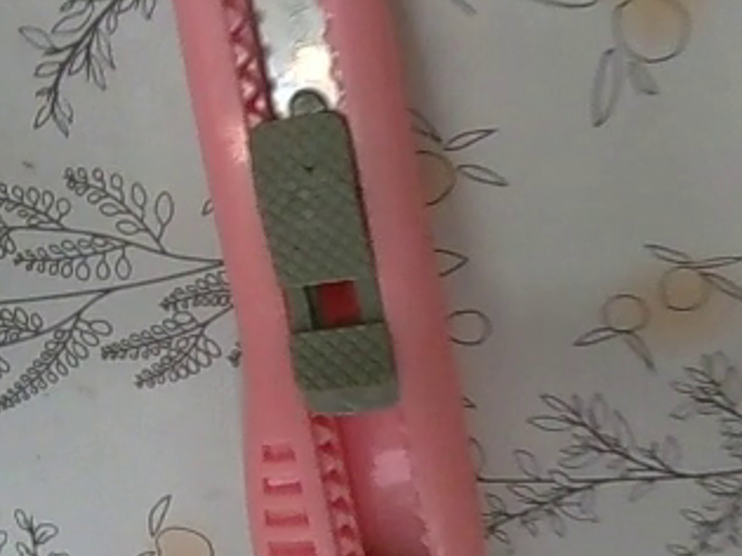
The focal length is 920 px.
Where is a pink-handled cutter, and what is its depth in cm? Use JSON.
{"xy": [363, 517], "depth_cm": 13.6}
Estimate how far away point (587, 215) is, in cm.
13.0
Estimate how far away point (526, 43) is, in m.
0.125
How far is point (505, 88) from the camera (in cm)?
12.6
